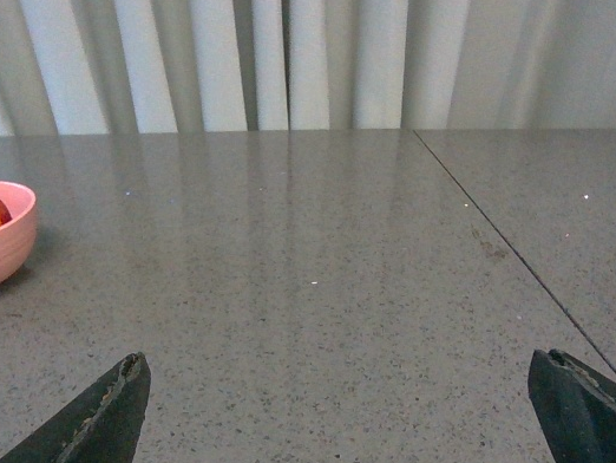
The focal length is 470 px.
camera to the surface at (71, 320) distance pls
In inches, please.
around 11.8in

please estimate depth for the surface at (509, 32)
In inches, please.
around 27.8in

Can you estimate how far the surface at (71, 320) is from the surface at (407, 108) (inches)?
around 23.7in

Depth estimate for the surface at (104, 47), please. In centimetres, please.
around 68.5cm

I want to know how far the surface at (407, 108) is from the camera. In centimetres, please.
around 75.1cm

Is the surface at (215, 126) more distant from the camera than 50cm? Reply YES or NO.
YES

